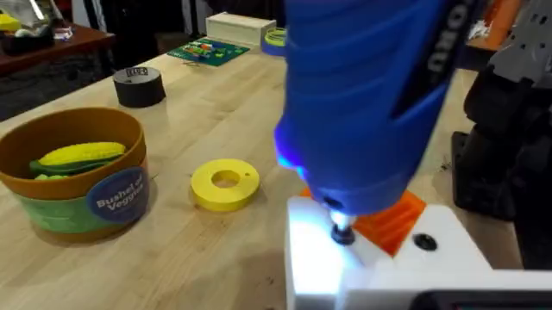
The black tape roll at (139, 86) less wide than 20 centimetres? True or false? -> true
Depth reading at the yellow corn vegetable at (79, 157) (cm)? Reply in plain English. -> In this image, the depth of the yellow corn vegetable at (79, 157) is roughly 34.3 centimetres.
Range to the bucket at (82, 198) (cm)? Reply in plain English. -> The bucket at (82, 198) is at a depth of 29.2 centimetres.
